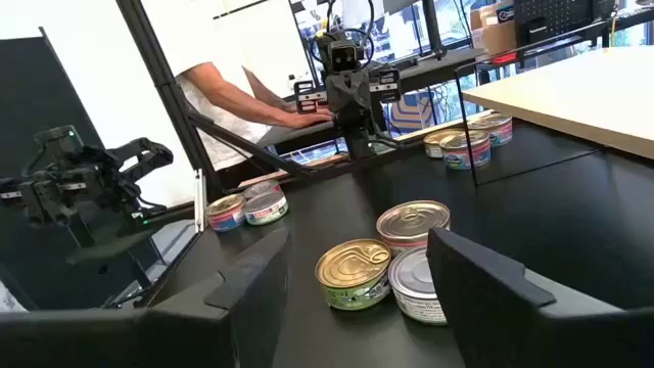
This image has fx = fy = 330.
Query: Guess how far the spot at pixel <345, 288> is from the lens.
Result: 0.328 meters
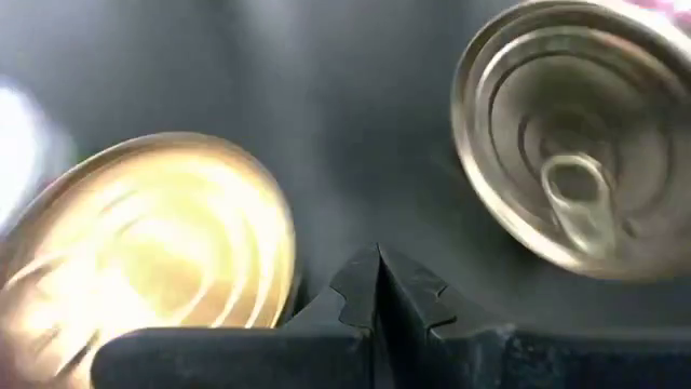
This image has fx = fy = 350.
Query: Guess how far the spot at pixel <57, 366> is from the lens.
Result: 0.096 meters
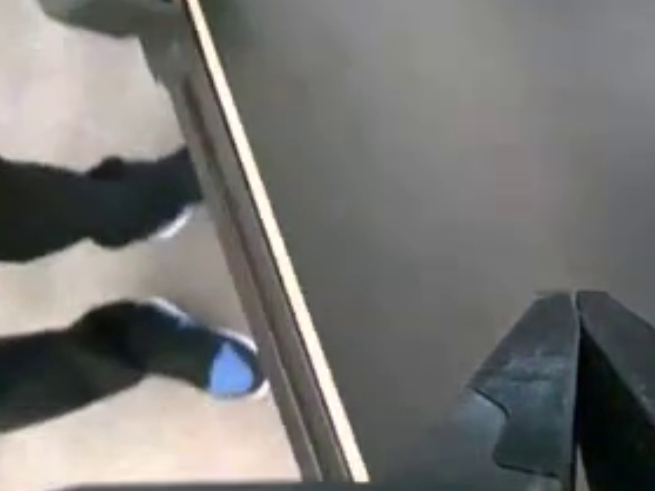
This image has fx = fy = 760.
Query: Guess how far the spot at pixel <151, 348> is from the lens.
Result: 1.237 meters
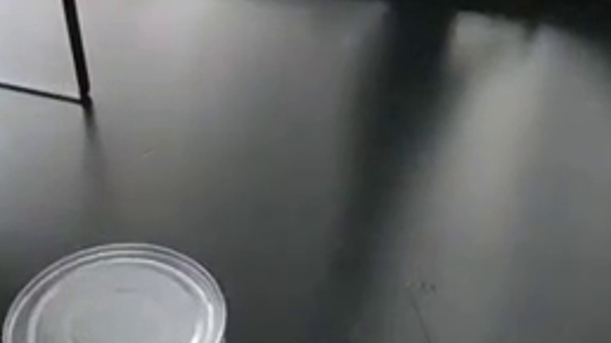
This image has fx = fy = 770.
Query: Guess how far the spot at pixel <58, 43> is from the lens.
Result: 0.531 meters
